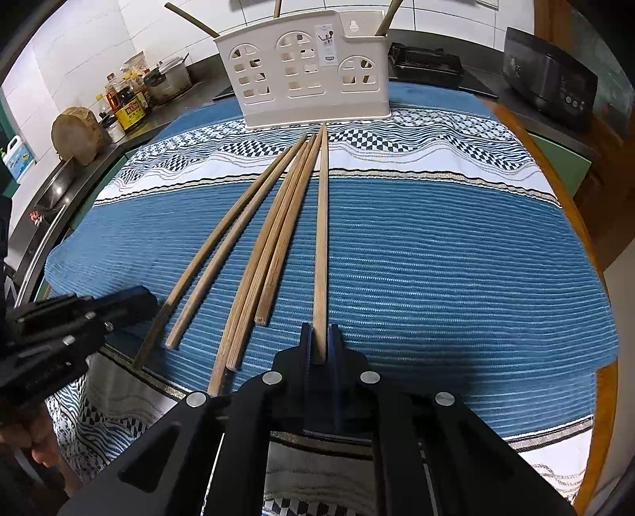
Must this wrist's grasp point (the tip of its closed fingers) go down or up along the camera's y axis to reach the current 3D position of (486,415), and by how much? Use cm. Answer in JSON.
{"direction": "down", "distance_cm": 4.1}

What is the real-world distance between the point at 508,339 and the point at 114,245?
370mm

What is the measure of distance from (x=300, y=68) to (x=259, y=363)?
283 millimetres

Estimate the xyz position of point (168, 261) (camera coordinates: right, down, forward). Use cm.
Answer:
(-12.5, -0.7, 17.9)

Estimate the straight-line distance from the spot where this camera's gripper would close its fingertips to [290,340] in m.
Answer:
0.016

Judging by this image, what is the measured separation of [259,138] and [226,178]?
0.078 m

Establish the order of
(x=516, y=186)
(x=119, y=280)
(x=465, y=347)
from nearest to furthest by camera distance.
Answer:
(x=465, y=347), (x=516, y=186), (x=119, y=280)

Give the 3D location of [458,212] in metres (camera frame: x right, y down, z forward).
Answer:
(0.105, -0.043, 0.156)

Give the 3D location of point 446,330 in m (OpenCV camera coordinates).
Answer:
(0.071, 0.033, 0.118)

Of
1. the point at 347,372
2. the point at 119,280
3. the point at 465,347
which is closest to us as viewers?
the point at 347,372

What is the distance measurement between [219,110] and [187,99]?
506 millimetres

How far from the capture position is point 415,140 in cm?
21.2

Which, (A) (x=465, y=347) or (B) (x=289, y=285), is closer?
(A) (x=465, y=347)

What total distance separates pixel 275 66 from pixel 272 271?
23.4 centimetres

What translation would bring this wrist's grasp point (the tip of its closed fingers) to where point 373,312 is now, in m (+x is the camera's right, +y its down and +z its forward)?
(0.030, -0.013, 0.003)

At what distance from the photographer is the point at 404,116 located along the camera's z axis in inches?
9.80

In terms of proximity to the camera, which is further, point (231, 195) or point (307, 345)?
point (231, 195)

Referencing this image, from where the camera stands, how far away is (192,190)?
22.7 centimetres

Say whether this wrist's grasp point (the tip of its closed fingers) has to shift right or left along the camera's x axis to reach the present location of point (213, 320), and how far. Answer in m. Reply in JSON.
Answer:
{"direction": "left", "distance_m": 0.067}

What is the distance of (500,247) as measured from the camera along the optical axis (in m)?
0.136

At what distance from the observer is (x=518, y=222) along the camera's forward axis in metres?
0.142

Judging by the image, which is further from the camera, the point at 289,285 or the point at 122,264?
the point at 122,264

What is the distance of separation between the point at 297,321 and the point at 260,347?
0.084 feet

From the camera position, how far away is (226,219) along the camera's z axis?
0.184 m

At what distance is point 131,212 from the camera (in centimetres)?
23.8

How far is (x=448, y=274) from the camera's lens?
0.441ft

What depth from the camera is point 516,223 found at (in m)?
0.142
